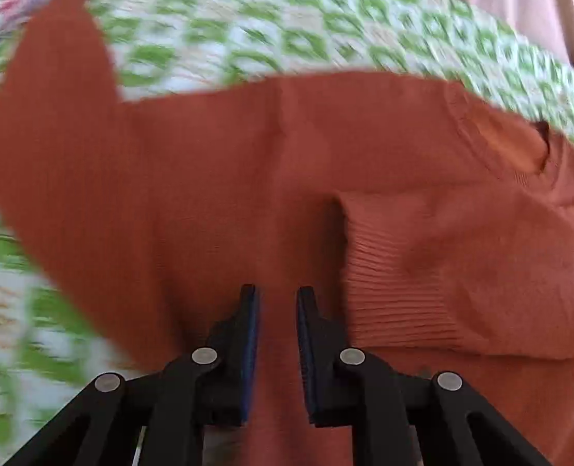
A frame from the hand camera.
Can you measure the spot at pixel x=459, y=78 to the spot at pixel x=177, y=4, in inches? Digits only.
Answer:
11.1
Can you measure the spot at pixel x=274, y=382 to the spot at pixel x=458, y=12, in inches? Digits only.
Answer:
16.7
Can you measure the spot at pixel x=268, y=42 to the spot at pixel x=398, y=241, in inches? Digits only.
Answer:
7.2
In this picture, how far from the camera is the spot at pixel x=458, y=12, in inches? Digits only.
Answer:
11.1
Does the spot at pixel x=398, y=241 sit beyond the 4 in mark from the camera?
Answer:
yes
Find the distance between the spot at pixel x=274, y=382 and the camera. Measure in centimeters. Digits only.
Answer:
11.9
